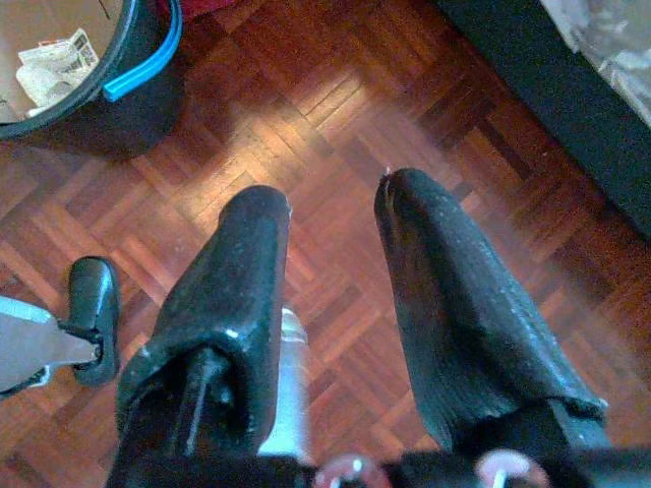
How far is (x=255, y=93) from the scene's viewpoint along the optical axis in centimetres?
65.4

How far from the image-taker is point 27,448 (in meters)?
0.64

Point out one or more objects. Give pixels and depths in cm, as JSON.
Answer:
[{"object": "parquet floor", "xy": [336, 92], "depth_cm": 66.5}]

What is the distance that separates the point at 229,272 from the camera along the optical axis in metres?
0.06

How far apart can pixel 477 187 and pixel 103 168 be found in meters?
0.61

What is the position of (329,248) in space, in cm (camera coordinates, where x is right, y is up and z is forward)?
(0.9, -1.5, 68.1)

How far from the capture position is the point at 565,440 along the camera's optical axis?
2.36 inches

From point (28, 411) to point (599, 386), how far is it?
3.200 ft

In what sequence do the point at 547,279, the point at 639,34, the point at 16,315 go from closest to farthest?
the point at 16,315
the point at 639,34
the point at 547,279

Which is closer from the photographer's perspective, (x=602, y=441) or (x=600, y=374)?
(x=602, y=441)

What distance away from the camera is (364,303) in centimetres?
69.0

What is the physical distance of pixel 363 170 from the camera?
67.9cm

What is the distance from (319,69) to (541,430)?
676 millimetres

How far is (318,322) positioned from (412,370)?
24.59 inches

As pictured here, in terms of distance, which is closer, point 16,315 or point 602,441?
point 602,441

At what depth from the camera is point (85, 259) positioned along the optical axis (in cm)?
62.1

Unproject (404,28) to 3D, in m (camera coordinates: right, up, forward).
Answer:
(0.134, 0.350, 0.670)

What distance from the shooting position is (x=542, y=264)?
0.71 metres
